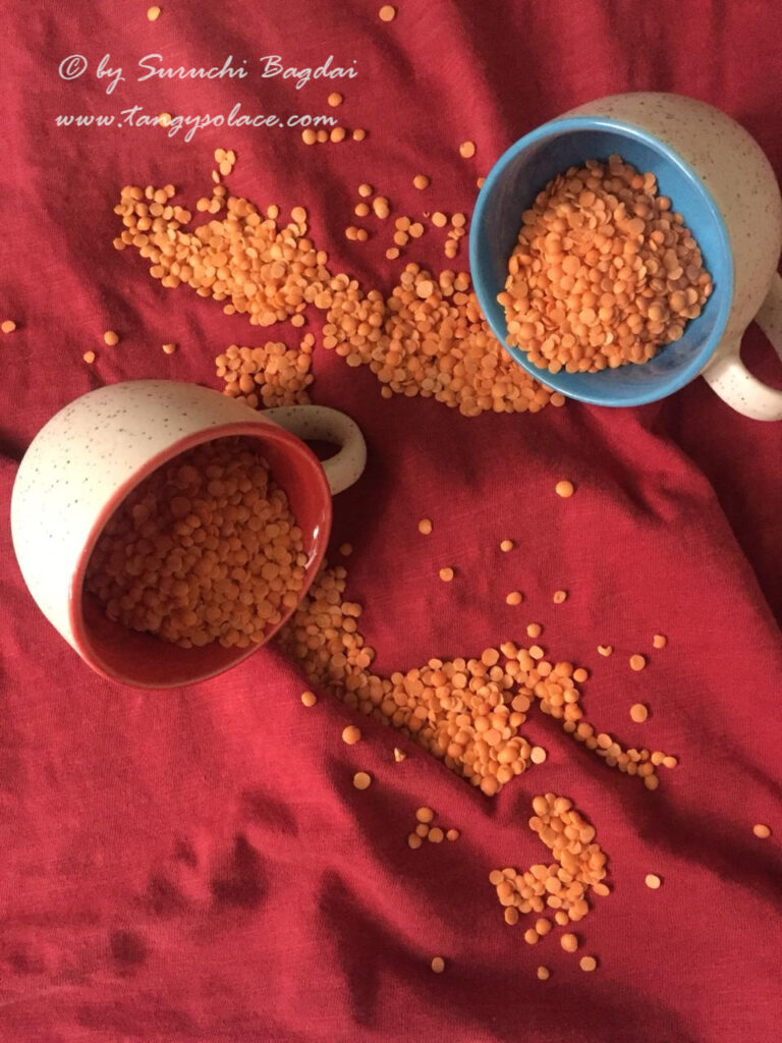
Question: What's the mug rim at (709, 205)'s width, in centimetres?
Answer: 8.4 cm

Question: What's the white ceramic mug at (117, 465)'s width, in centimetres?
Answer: 9.5 cm

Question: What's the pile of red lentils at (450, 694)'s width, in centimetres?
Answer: 5.2 cm

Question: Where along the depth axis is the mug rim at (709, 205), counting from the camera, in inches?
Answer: 15.9 in

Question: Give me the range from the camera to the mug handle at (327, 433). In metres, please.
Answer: 0.464 m

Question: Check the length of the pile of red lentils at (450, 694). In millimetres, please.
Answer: 130 mm

